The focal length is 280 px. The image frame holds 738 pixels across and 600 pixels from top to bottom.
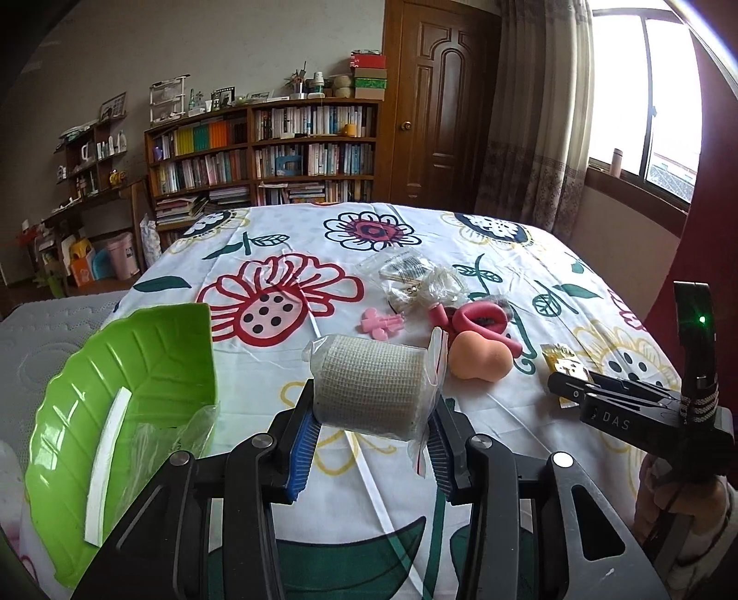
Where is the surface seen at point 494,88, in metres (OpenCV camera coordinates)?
(0.896, -1.621, 1.426)

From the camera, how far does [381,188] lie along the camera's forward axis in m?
1.822

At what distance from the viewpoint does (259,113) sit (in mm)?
1349

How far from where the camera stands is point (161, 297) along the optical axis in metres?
0.275

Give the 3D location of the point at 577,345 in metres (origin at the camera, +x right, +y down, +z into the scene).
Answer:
(0.239, 0.037, 0.263)

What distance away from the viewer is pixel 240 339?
9.43 inches

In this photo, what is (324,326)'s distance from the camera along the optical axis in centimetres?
26.0

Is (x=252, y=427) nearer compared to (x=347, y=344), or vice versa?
(x=347, y=344)

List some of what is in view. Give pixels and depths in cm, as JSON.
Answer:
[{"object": "beige bandage roll", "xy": [369, 386], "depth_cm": 9.4}, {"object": "green leaf-shaped plate", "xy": [139, 369], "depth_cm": 18.6}]

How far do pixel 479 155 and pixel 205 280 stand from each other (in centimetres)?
210.5

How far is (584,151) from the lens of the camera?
3.292ft

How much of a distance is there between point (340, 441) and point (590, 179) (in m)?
1.709

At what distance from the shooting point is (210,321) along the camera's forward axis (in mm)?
199

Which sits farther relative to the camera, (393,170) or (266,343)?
(393,170)

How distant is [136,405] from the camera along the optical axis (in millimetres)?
165

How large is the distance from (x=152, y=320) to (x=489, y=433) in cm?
29.5

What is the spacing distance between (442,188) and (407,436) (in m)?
2.159
